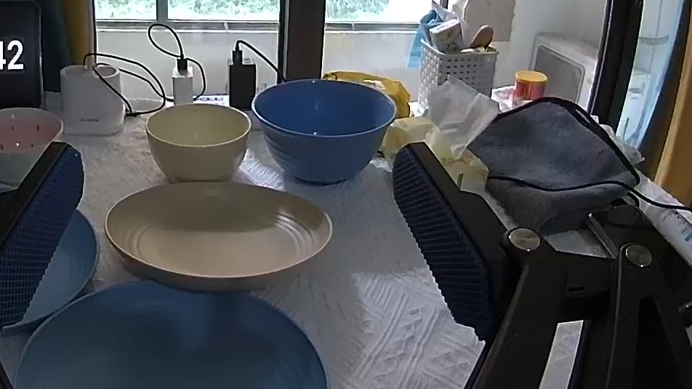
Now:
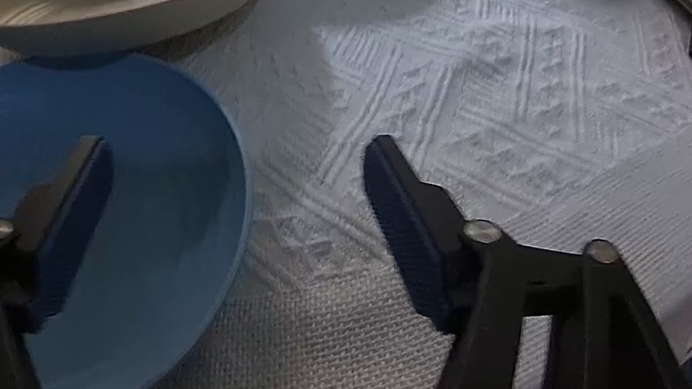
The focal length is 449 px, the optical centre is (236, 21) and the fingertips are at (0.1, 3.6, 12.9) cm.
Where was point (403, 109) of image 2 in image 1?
[406, 336]
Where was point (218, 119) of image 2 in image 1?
[304, 342]
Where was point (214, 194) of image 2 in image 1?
[299, 385]
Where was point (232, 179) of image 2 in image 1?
[313, 380]
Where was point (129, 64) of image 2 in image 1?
[236, 298]
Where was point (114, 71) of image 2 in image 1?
[225, 301]
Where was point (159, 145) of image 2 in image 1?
[260, 353]
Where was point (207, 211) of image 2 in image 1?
out of view
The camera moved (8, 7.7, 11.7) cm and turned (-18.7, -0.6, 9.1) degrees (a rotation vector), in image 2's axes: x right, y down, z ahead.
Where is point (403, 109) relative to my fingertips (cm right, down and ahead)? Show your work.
Same point in image 1: (406, 336)
Lens distortion: too large to triangulate
Depth ~ 19.0 cm
Right of the camera ~ 7.5 cm
Down from the camera ~ 4.0 cm
From the fingertips = (right, down, depth) - fingertips = (7.5, 4.0, 19.0) - (0.1, 3.6, 12.9) = (7.4, 0.4, 6.1) cm
Between the fingers? no
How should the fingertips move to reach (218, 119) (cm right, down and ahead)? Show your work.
Same point in image 1: (304, 342)
Lens distortion: too large to triangulate
Depth ~ 17.1 cm
Right of the camera = (x - centre x) * depth / focal length = (218 - 236) * 17.1 / 449 = -0.7 cm
Down from the camera = (y - centre y) * depth / focal length = (119 - 21) * 17.1 / 449 = 3.7 cm
From the fingertips = (right, down, depth) - fingertips = (-0.7, 3.7, 17.1) - (0.1, 3.6, 12.9) = (-0.8, 0.1, 4.2) cm
Between the fingers? no
